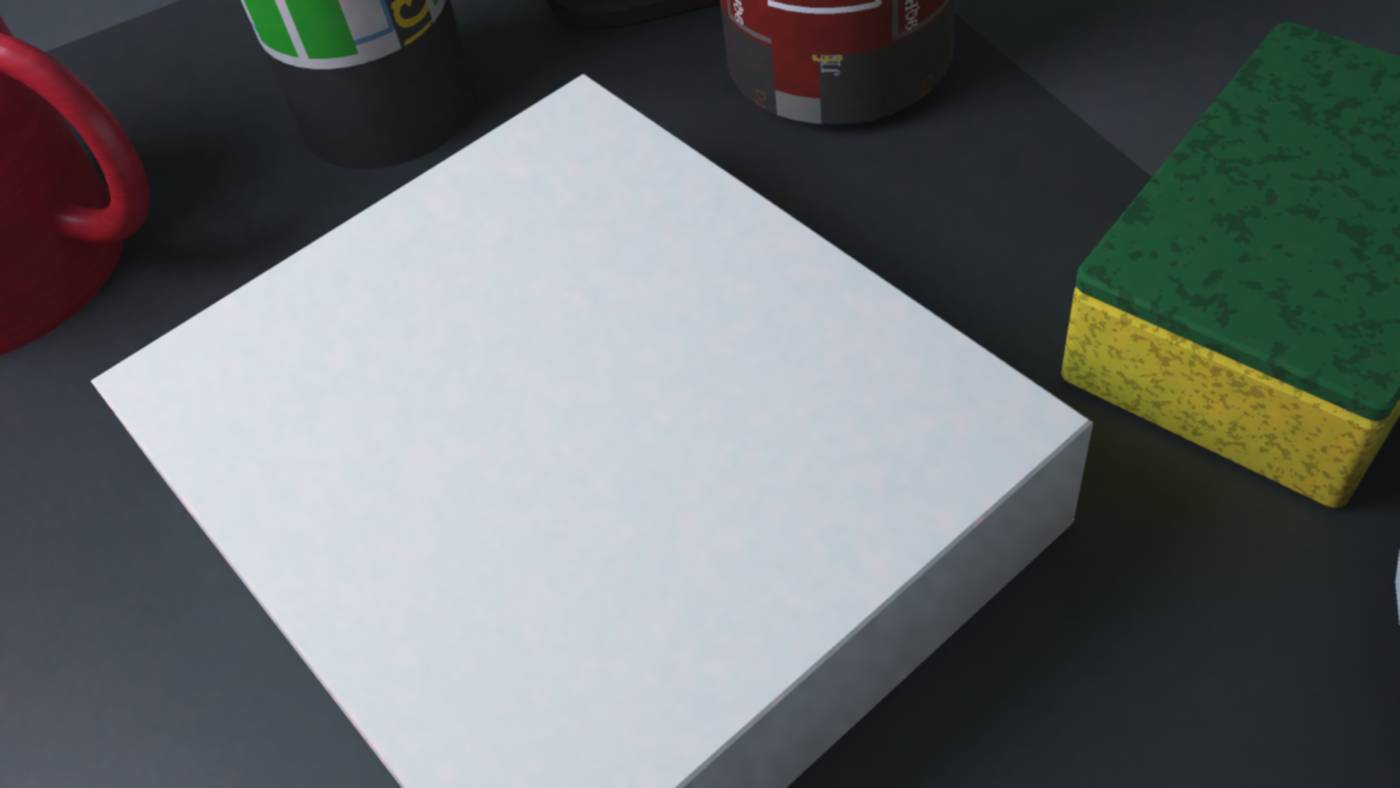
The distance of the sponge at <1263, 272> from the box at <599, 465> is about 16 cm.
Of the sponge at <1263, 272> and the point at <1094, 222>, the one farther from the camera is the point at <1094, 222>.
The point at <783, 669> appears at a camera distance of 26 cm.
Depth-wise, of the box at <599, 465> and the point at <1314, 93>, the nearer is the box at <599, 465>.
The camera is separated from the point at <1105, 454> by 33 cm.
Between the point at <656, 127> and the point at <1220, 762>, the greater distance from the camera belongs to the point at <656, 127>.
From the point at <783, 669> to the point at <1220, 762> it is 10 cm.
